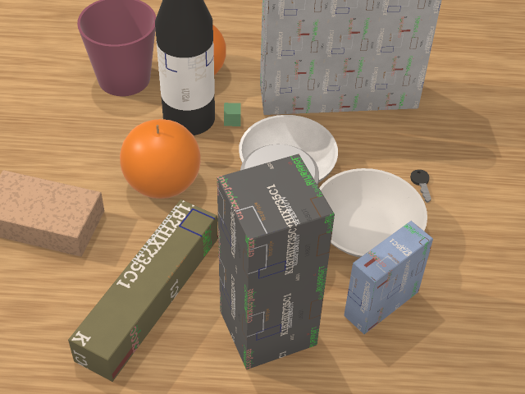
Operator: Okay, the key near (422,182) versus the box near (143,290): which one's closer to the camera? Tell me briefly.
Robot: Going with the box.
Operator: Okay, point (103,389) versus the bowl near (370,208): which one's closer to the camera? Tell me briefly.
Robot: Going with point (103,389).
Operator: Okay, point (78,199) versus point (432,63): which one's closer to the camera? Tell me briefly.
Robot: Going with point (78,199).
Operator: i need the depth for point (412,89)
Answer in a sentence.
Robot: It's about 102.1 cm away.
